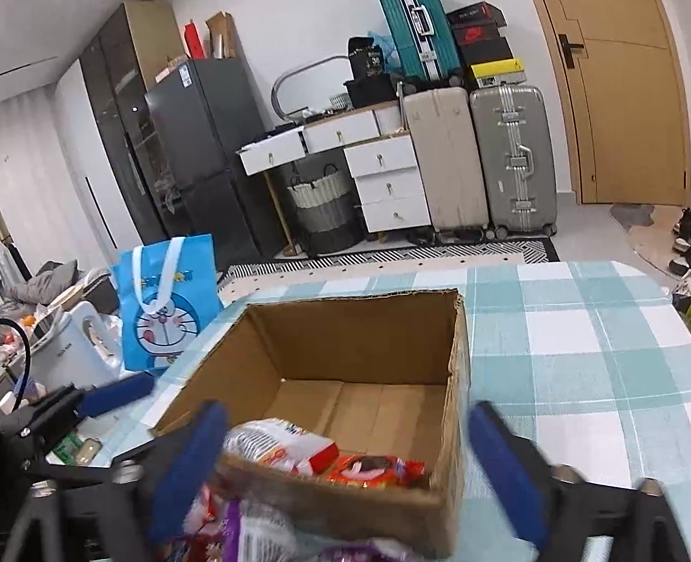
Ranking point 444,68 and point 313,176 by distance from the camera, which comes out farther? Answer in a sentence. Point 313,176 is the more distant one.
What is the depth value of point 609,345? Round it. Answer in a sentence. Point 609,345 sits about 1 foot away.
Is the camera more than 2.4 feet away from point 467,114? Yes.
